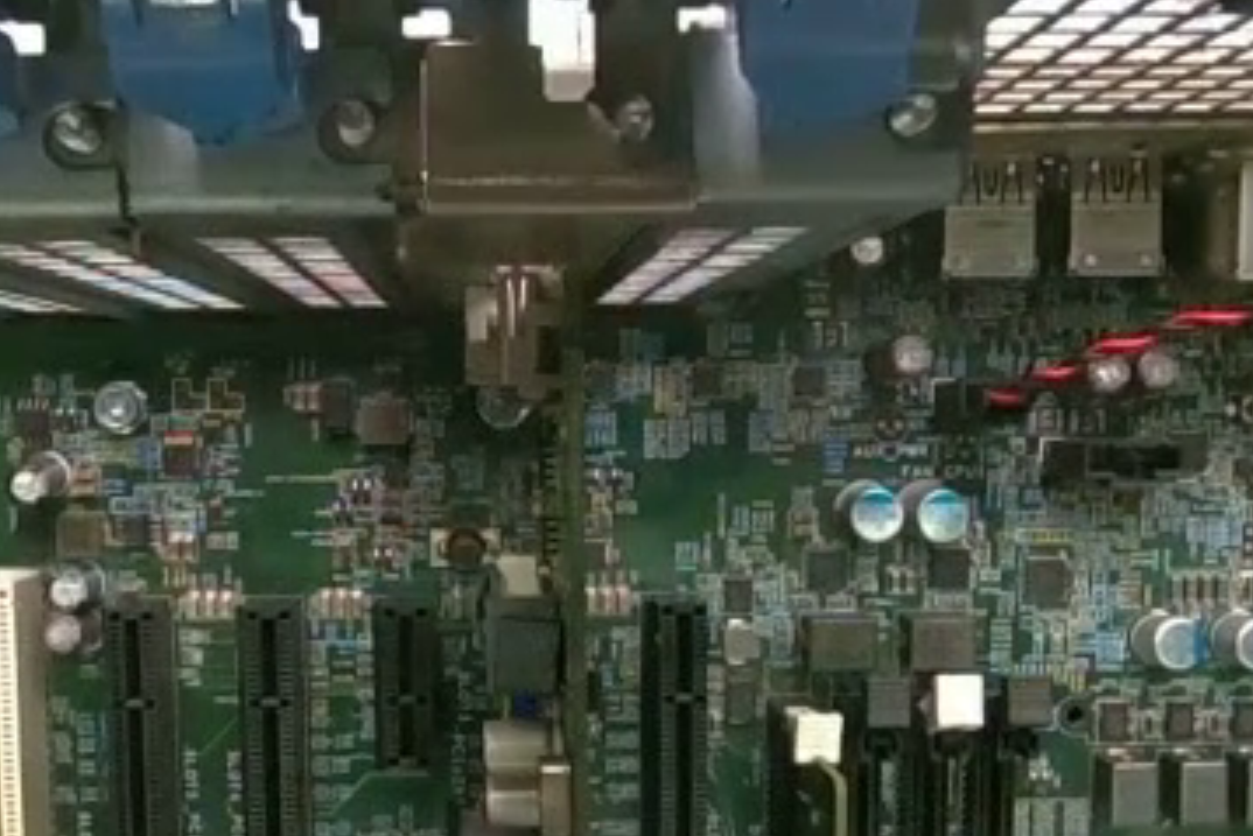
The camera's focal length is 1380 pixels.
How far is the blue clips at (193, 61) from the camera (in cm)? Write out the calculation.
Physical size ~ 1.2 cm
Edge pixels: (111, 68), (299, 53)
Size in pixels = sqrt((299 - 111)**2 + (68 - 53)**2) = 189 px
Depth = focal length * physical size / size in pixels = 1380 * 1.2 / 189 = 8.8 cm
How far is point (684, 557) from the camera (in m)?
0.212
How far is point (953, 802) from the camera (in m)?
0.212
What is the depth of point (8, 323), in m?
0.211
